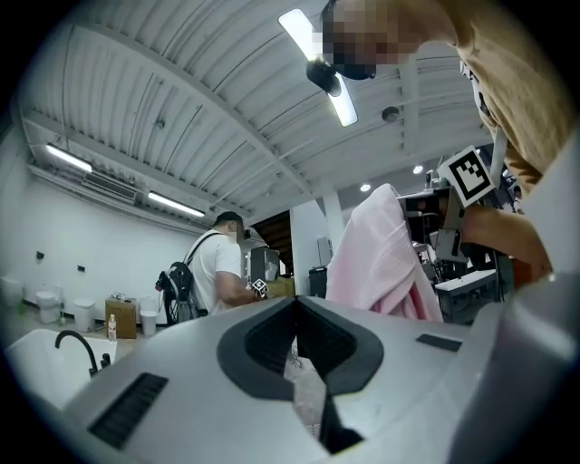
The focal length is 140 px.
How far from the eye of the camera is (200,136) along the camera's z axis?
1.393 meters

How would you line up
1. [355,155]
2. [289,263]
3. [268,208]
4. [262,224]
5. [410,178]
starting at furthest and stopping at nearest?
[410,178], [289,263], [262,224], [268,208], [355,155]

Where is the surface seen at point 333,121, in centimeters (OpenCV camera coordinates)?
(50.3, -138.2, 143.2)

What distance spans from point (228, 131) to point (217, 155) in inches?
17.56

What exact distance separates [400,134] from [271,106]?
73.97 inches

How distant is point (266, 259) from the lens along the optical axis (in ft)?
10.092

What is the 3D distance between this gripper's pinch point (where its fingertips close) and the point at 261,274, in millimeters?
3074

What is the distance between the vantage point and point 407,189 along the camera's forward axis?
233.75 inches

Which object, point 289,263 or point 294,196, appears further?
point 289,263

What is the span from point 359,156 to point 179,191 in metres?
3.192

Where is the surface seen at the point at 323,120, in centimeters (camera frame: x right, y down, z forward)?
(37.1, -137.4, 142.3)

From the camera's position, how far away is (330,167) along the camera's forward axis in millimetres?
2188

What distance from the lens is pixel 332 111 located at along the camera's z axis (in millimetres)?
1302

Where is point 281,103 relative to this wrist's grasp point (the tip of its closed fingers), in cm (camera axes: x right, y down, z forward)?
(-14.2, -147.3, 109.0)

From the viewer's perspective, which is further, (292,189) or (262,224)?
(262,224)

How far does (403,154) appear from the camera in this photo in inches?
67.73

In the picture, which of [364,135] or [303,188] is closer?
[364,135]

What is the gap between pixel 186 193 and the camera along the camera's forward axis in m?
2.095

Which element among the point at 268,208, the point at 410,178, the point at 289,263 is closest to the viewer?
the point at 268,208

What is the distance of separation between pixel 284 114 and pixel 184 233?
3668mm

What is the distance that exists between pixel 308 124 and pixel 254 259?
2910 mm

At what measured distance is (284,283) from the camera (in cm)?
228.9

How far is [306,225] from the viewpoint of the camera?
3308 millimetres

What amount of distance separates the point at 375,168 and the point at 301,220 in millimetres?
1837

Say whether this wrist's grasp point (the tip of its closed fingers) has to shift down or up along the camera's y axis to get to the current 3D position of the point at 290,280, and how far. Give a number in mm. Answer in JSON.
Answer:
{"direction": "down", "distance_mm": 888}

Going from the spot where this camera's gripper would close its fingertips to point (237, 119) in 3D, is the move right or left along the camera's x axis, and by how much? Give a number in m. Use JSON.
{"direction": "left", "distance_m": 0.617}

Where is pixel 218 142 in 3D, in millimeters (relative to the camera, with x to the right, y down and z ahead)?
(-1019, -1206, 1549)
